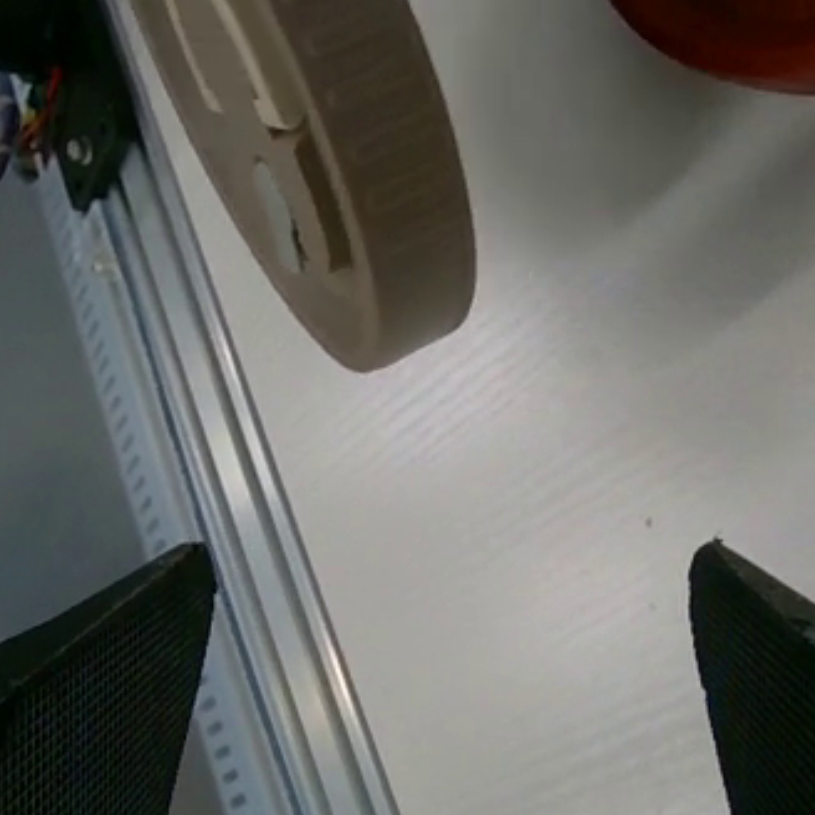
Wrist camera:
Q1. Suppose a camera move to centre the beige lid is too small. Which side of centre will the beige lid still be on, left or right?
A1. left

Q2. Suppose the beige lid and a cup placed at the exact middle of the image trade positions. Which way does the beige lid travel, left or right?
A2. right

